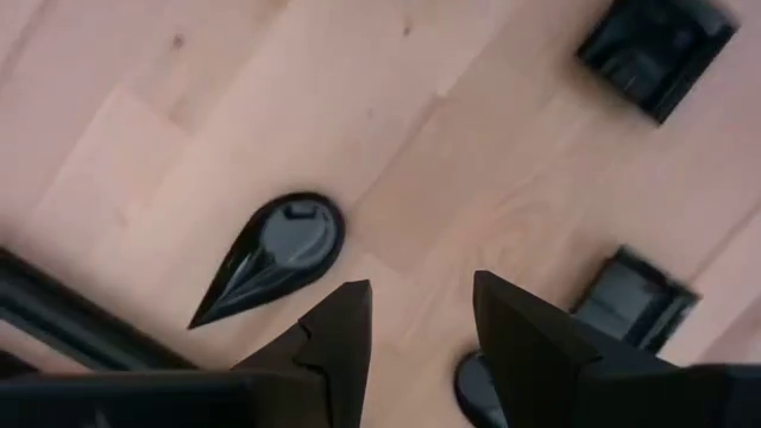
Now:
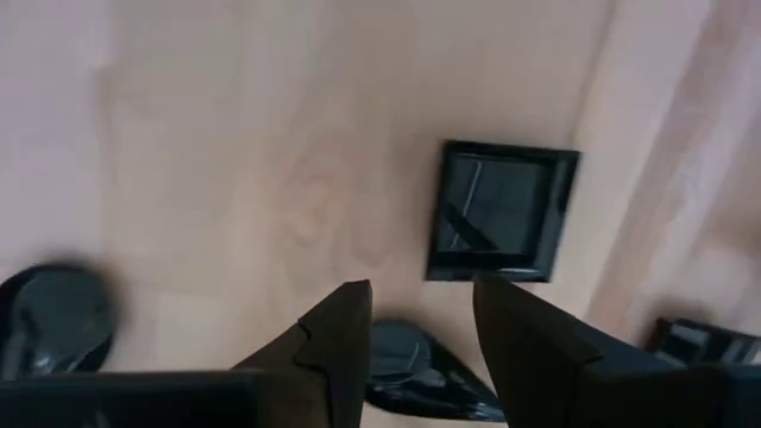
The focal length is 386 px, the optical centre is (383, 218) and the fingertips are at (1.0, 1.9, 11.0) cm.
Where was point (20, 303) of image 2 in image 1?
[269, 232]
